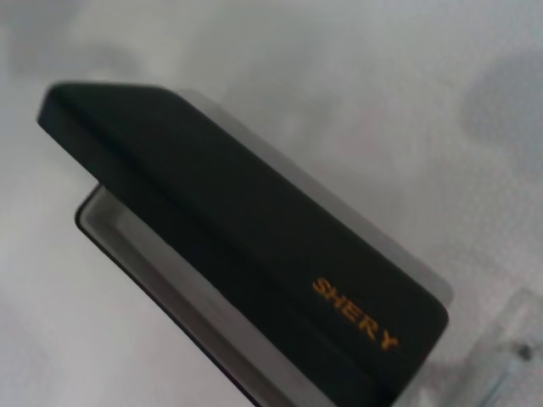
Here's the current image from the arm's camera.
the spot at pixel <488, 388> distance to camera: 0.20 m.
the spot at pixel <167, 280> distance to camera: 0.26 m.
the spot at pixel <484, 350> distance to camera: 0.21 m.
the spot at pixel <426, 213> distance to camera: 0.23 m.
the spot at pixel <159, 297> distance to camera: 0.26 m.
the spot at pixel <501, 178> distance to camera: 0.21 m.
